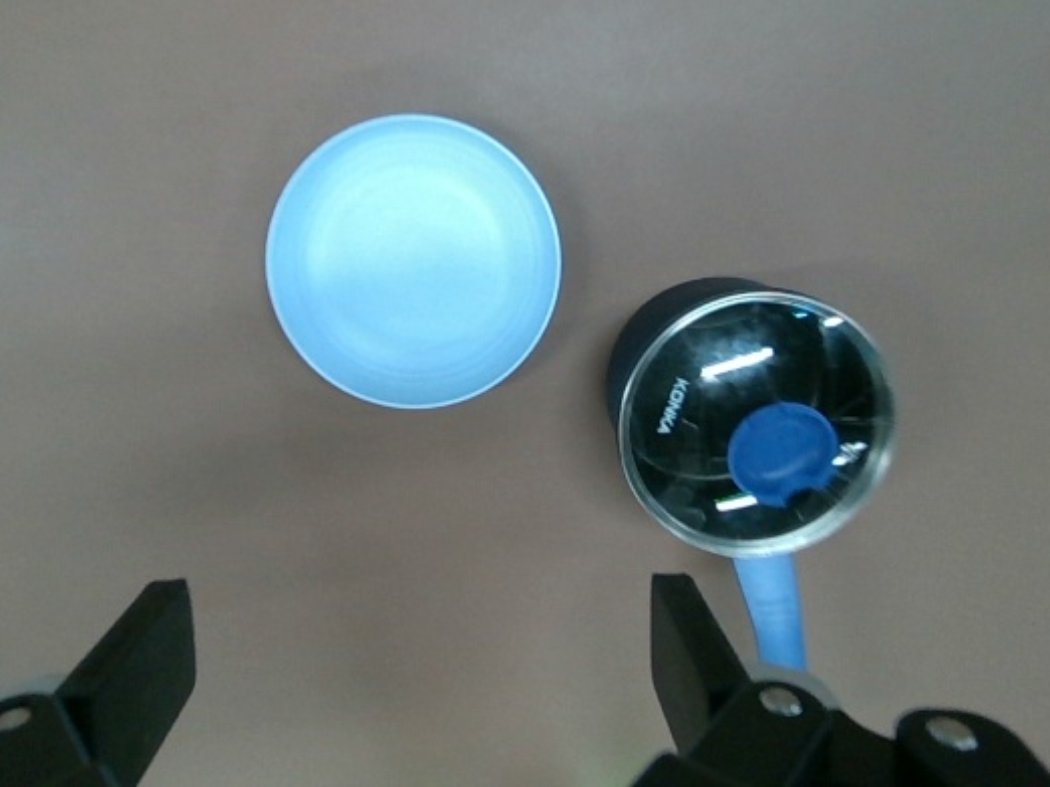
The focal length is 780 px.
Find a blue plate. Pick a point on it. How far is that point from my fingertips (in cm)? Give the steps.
Where the fingertips would meet: at (422, 590), depth ≈ 16.4 cm
Blue plate: at (415, 262), depth ≈ 55.6 cm
Ahead = object depth - fingertip depth = 55.6 - 16.4 = 39.2 cm
Right of the fingertips ≈ -3.1 cm
Down from the fingertips ≈ -9.1 cm
Straight-line distance = √(ahead² + right² + down²) = √(39.2² + (-3.1)² + (-9.1)²) = 40.4 cm
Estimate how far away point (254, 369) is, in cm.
56.9
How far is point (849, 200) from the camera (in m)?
0.537
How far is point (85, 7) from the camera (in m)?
0.529
